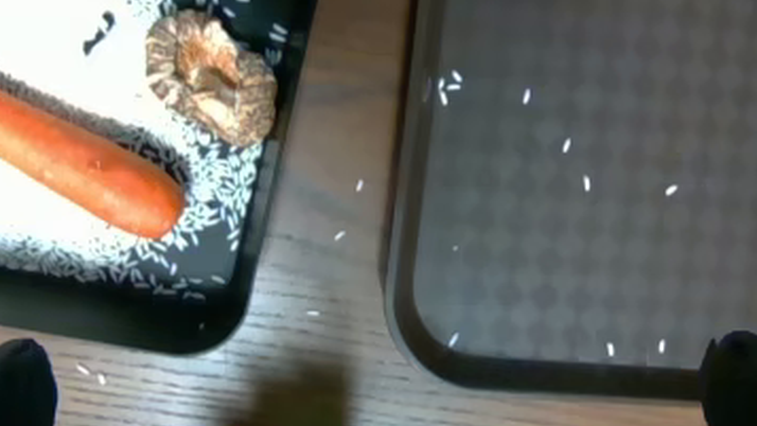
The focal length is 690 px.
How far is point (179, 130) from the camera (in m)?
0.302
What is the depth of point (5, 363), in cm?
8.4
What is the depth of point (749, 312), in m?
0.339
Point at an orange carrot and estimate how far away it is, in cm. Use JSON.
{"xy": [66, 157], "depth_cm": 27.5}
